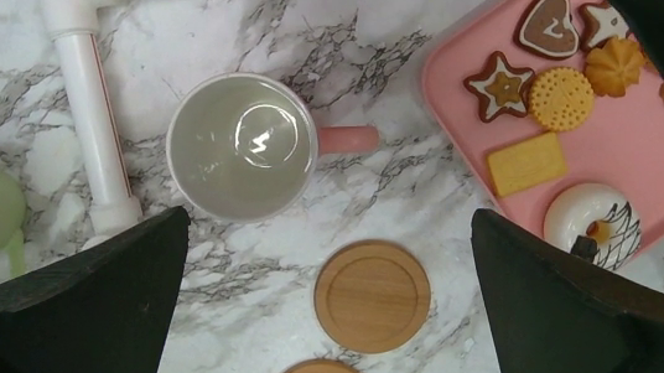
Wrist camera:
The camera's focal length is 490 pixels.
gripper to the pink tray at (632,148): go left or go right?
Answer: Going by the photo, right.
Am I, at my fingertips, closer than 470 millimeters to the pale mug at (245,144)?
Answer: yes
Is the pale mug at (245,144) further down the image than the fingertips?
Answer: No.
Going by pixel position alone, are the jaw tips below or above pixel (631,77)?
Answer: The jaw tips appear below pixel (631,77) in the shot.
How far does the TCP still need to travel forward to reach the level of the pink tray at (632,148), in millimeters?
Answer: About 163 millimeters, forward only.
